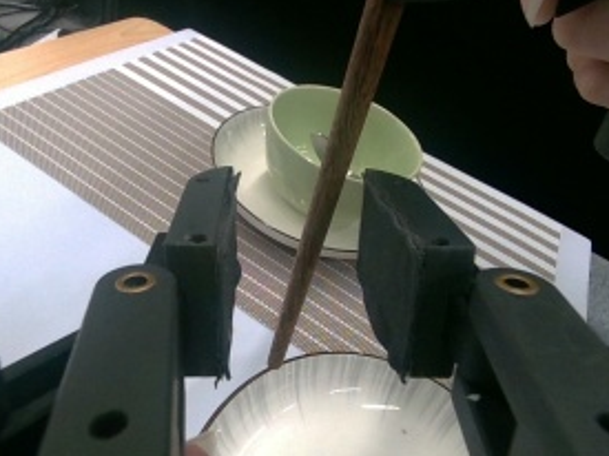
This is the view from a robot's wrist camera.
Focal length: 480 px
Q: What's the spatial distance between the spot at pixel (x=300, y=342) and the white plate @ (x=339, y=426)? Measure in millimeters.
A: 61
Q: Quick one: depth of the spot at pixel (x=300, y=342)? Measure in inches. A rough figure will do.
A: 12
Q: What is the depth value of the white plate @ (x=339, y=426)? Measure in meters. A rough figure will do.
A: 0.26
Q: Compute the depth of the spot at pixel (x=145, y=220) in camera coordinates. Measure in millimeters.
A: 332
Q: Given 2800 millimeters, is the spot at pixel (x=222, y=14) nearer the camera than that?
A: yes
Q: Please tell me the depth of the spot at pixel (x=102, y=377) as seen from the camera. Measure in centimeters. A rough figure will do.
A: 5
